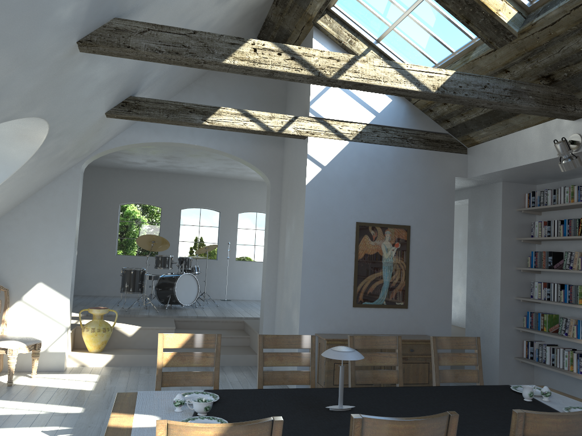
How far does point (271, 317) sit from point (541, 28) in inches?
191

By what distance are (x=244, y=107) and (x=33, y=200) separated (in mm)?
3077

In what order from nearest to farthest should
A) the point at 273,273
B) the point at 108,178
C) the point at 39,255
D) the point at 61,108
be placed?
the point at 61,108 < the point at 39,255 < the point at 273,273 < the point at 108,178

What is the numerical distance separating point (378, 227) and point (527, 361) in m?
2.58

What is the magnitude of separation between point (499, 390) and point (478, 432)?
3.43 feet

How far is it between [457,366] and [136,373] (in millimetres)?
4607

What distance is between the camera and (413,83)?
435cm

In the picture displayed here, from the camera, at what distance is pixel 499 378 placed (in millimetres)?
6609

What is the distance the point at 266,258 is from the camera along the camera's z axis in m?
7.26

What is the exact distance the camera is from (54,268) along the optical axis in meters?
6.52

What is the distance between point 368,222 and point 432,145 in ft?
4.57

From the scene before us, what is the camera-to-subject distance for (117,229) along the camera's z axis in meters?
11.7

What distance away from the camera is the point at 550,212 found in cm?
666

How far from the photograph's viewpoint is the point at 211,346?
12.4ft

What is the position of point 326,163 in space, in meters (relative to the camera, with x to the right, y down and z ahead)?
(0.44, -0.67, 6.19)

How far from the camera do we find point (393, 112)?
6.46 m

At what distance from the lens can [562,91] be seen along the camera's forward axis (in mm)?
4741

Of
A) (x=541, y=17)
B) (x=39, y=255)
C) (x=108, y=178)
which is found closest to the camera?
(x=541, y=17)

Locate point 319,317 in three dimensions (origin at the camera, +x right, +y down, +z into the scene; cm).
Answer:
(34, 120, 605)

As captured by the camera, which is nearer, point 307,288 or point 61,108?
point 61,108

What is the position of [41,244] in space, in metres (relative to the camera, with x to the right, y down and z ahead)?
(-3.21, 0.35, 6.50)

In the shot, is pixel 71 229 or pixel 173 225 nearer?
pixel 71 229

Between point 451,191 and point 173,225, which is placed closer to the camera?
point 451,191
